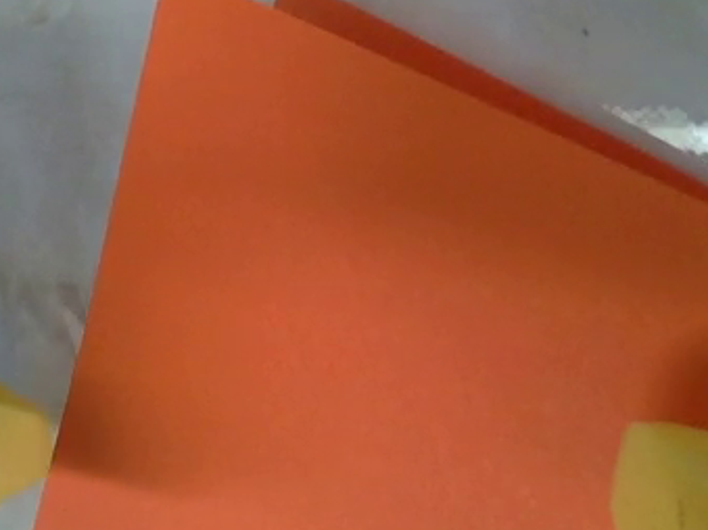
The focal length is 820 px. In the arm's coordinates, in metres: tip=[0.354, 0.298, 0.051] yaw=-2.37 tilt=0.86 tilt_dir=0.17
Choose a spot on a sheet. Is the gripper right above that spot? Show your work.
Sheet: pixel (412, 353)
Spot straight below the gripper: (431, 406)
Error right in the image ≈ -0.002 m
Error up in the image ≈ 0.008 m
Image right, in the arm's axes = (cos(yaw), sin(yaw)) = (cos(-2.37), sin(-2.37)) = (-0.717, -0.697)
Image up, in the arm's axes = (-sin(yaw), cos(yaw)) = (0.697, -0.717)
Move = error right × image right + error up × image up = -0.002 × (-0.717, -0.697) + 0.008 × (0.697, -0.717) = (0.007, -0.004) m
New position = tip + move = (0.354, 0.298) + (0.007, -0.004) = (0.361, 0.294) m
Distance to move = √(0.007² + (-0.004)²) = 0.008 m
Lined up (within 0.02 m)? 0.008 < 0.02, so yes
